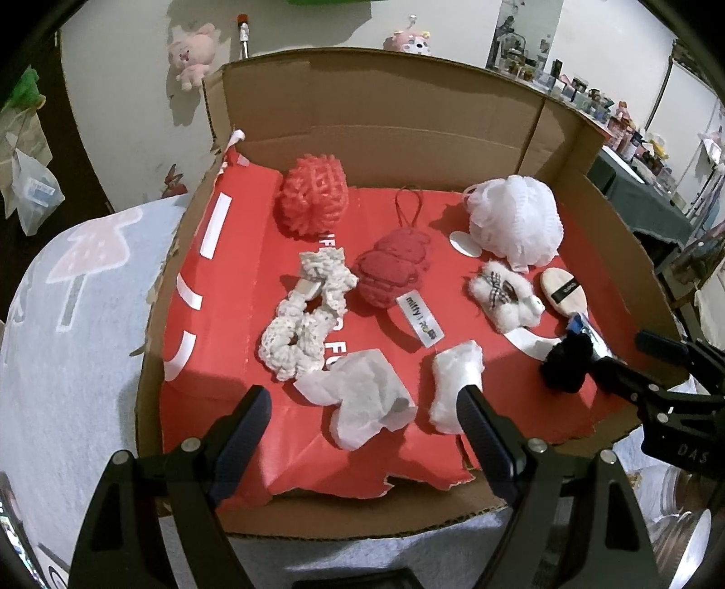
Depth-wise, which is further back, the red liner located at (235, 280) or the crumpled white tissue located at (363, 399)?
the red liner
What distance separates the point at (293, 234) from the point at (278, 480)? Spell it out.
seventeen centimetres
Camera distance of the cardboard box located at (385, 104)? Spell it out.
eighteen centimetres
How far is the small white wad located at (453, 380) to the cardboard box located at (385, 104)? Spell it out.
twenty-one centimetres
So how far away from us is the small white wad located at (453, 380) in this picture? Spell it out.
fourteen centimetres
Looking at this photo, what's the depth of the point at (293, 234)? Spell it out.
twenty-one centimetres
